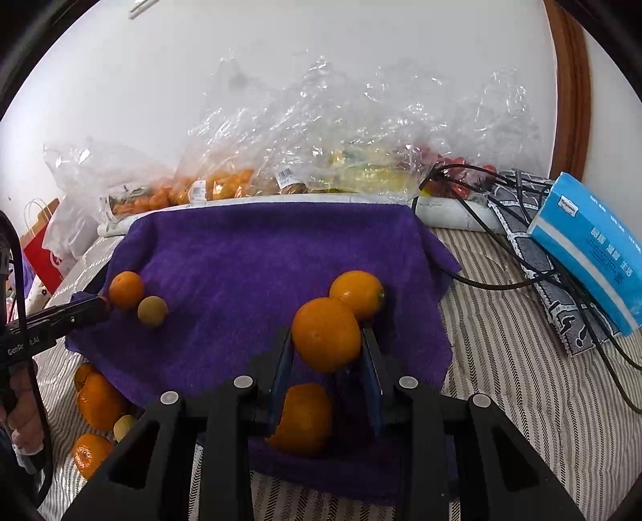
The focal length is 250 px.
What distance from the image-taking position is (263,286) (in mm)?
197

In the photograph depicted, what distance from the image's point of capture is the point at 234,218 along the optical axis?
252 millimetres

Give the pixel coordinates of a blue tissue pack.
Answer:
[594, 249]

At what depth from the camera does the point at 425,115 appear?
0.252 metres

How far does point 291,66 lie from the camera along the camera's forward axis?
0.903 feet

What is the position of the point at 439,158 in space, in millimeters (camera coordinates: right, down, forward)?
(128, -130, 239)

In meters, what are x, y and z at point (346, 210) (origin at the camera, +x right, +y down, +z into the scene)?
(0.018, -0.057, 0.220)

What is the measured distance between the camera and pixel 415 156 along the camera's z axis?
0.205 metres

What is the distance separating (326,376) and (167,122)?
1.673 feet

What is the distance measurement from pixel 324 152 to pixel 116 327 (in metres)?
0.301

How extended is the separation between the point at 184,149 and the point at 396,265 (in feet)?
1.422

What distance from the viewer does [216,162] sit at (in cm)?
33.8

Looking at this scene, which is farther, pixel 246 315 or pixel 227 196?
pixel 227 196

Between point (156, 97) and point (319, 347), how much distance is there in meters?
0.544

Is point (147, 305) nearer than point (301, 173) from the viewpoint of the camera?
Yes

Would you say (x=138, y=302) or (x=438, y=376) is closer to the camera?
(x=438, y=376)

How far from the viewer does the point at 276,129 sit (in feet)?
0.989

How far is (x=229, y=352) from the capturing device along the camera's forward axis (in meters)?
0.153

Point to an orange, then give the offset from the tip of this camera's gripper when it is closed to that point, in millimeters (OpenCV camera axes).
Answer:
[326,335], offset (-1, -10, -28)
